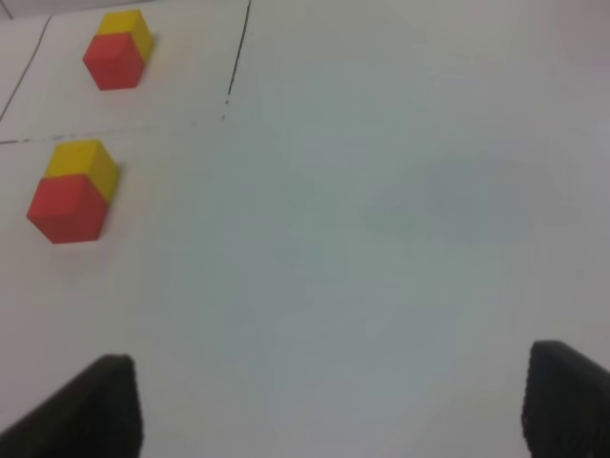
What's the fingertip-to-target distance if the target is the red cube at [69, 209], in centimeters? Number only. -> 37.9
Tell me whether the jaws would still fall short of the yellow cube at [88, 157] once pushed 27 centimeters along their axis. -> yes
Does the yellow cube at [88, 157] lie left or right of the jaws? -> left
